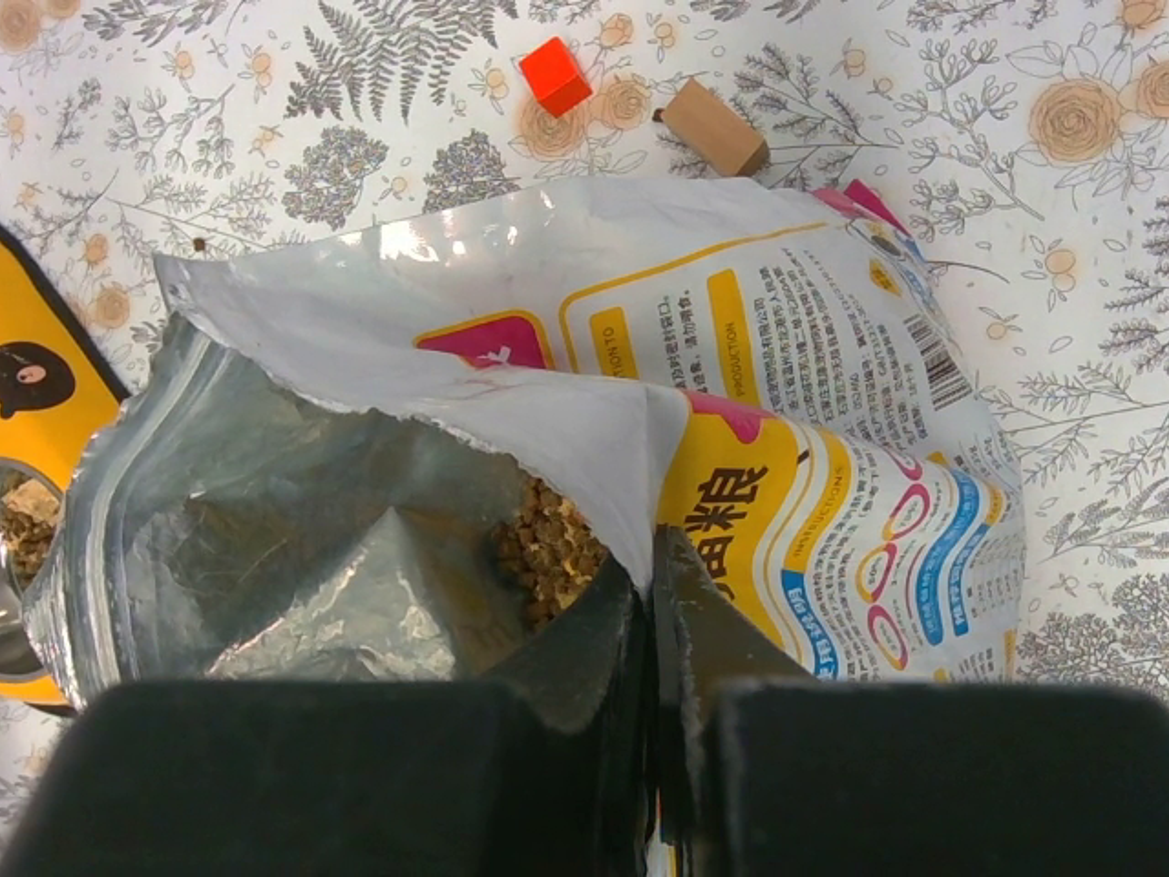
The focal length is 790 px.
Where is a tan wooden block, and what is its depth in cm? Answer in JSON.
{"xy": [700, 119], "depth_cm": 38.7}
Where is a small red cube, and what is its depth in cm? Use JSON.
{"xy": [550, 72], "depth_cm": 40.4}
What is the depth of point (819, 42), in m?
0.40
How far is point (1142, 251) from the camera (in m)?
0.36
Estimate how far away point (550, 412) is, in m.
0.14
